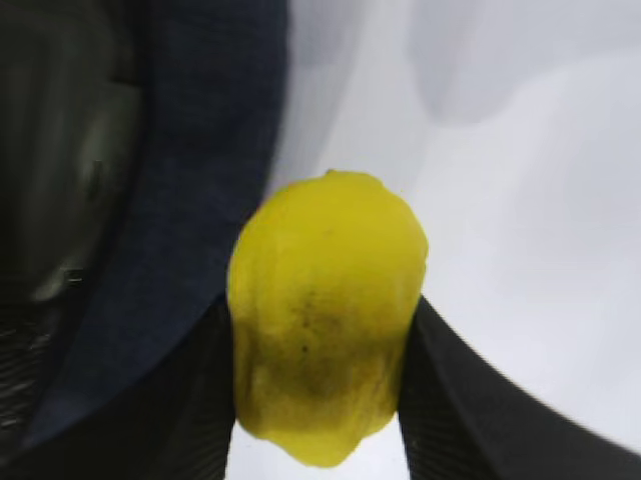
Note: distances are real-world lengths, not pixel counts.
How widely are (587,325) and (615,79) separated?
0.324 ft

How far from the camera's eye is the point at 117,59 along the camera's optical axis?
0.178 metres

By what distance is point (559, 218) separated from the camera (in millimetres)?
202

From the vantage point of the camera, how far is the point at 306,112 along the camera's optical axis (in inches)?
9.23

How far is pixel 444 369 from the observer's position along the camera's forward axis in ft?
0.271

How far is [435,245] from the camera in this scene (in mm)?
222

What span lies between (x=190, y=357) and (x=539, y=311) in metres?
0.171

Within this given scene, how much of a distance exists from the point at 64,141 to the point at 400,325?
14.9cm

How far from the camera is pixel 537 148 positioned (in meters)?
0.201

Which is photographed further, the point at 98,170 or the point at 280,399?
the point at 98,170

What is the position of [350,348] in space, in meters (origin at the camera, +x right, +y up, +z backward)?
(0.005, -0.025, -0.097)

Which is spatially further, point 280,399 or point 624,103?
point 624,103

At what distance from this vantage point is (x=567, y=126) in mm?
196

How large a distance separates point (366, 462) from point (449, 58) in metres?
0.200

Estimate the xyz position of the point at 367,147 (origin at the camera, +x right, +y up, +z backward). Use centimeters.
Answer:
(2.1, 3.4, -22.7)

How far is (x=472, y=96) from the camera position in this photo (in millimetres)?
207

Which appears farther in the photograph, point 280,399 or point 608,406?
point 608,406

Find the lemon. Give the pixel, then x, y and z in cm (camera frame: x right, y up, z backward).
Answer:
(323, 352), at (0.0, -2.6, -9.7)
